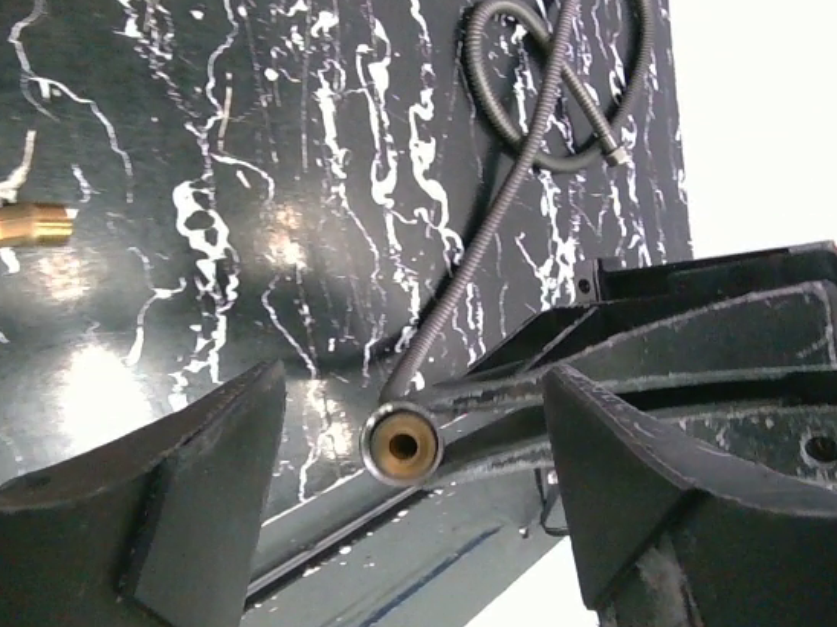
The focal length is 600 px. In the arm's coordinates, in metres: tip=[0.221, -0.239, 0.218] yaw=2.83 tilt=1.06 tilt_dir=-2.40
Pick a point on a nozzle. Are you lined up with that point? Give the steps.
Nozzle: at (403, 446)
Spot straight below the gripper: (148, 326)
Offset right in the image ≈ 0.007 m
Offset up in the image ≈ -0.023 m
Image right, in the arm's axes = (cos(yaw), sin(yaw)) = (cos(2.83), sin(2.83)) = (-0.952, 0.307)
Image up, in the arm's axes = (-sin(yaw), cos(yaw)) = (-0.307, -0.952)
Move = offset right × image right + offset up × image up = 0.007 × (-0.952, 0.307) + (-0.023) × (-0.307, -0.952) = (0.000, 0.024) m
Target = tip + move = (0.221, -0.239) + (0.000, 0.024) = (0.221, -0.215) m
Length of the move = √(0.000² + 0.024²) = 0.024 m
Lined up (within 0.02 m)? 0.024 ≥ 0.02, so no
